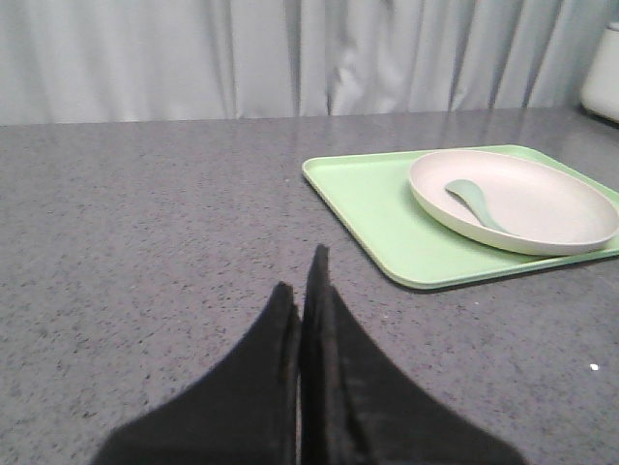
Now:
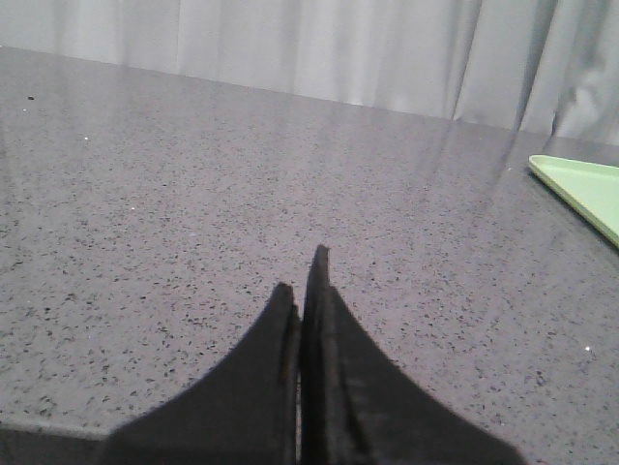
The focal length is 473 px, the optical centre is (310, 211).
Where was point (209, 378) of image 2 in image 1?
on the gripper
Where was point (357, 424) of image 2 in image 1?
on the gripper
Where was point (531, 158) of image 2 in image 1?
[305, 164]
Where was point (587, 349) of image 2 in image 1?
hidden
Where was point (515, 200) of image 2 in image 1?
[289, 223]
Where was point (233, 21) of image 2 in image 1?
out of view
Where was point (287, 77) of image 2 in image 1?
[39, 105]
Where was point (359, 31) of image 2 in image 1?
[109, 44]
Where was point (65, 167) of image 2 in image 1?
out of view
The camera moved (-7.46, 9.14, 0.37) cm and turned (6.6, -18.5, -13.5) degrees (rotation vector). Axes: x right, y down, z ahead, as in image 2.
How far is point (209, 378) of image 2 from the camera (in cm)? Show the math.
Match in image 1: it moves with the camera, so can't triangulate
Depth by eye ≈ 7.4 cm
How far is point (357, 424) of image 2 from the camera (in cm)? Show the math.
Match in image 1: it moves with the camera, so can't triangulate
Depth by eye ≈ 6.4 cm
